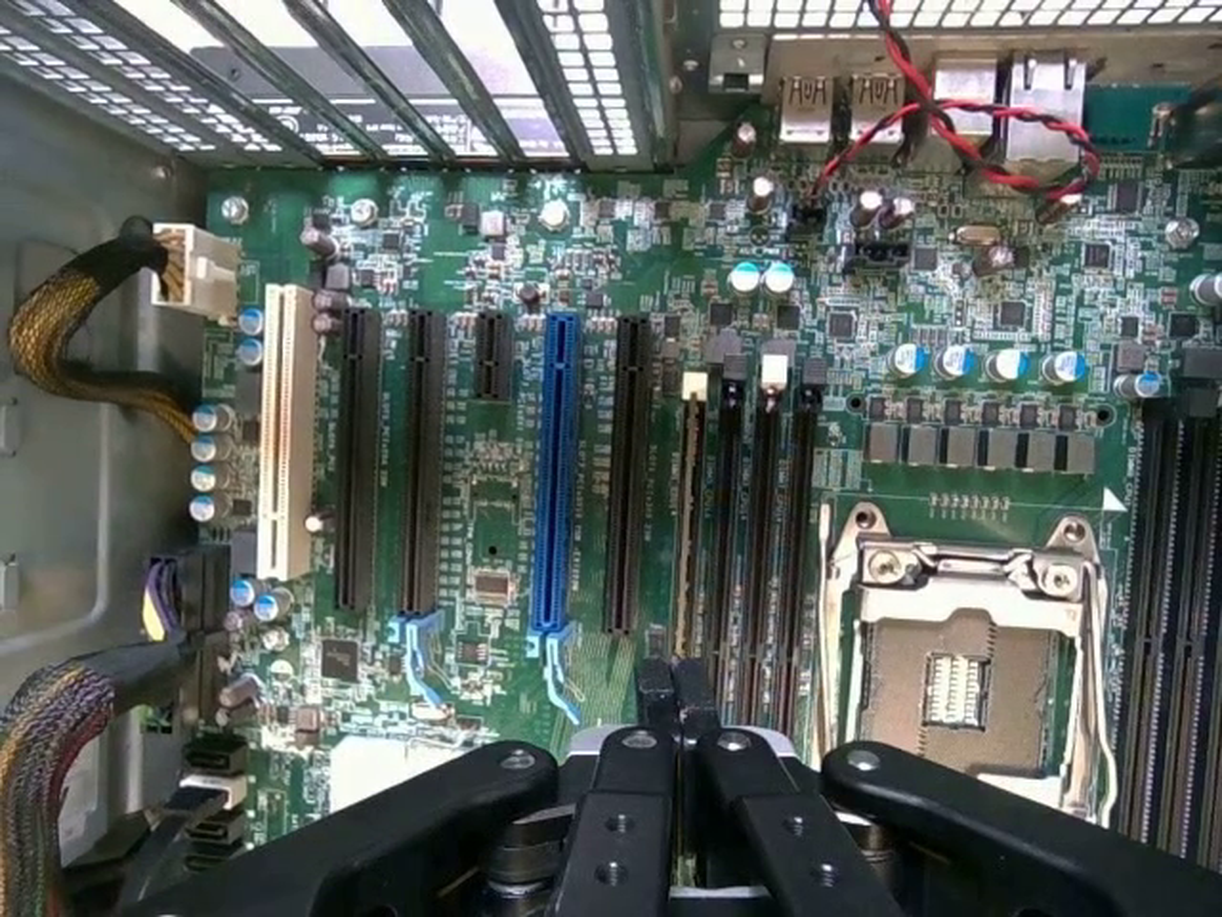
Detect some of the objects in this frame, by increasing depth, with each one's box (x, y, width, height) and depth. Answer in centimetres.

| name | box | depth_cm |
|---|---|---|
| silver capacitor | [1113, 371, 50, 30] | 19.5 |
| silver capacitor | [1190, 271, 32, 37] | 19.6 |
| silver capacitor | [876, 197, 39, 34] | 19.6 |
| silver capacitor | [850, 189, 34, 40] | 19.7 |
| silver capacitor | [747, 176, 28, 38] | 20.0 |
| black PCIe slot | [737, 390, 46, 334] | 20.8 |
| black PCIe slot | [674, 394, 32, 263] | 20.9 |
| black PCIe slot | [603, 315, 50, 319] | 20.9 |
| black PCIe slot | [771, 386, 50, 350] | 21.1 |
| black RAM slot | [474, 311, 40, 90] | 21.2 |
| black PCIe slot | [399, 311, 48, 306] | 21.4 |
| blue PCIe slot | [529, 313, 51, 321] | 21.4 |
| green motherboard | [208, 97, 1014, 745] | 21.4 |
| white PCI slot | [256, 285, 61, 296] | 21.5 |
| silver capacitor | [300, 227, 38, 33] | 21.5 |
| black PCIe slot | [703, 378, 42, 321] | 21.5 |
| black PCIe slot | [334, 308, 48, 303] | 22.2 |
| silver capacitor | [191, 464, 44, 29] | 22.5 |
| silver capacitor | [191, 434, 44, 30] | 22.5 |

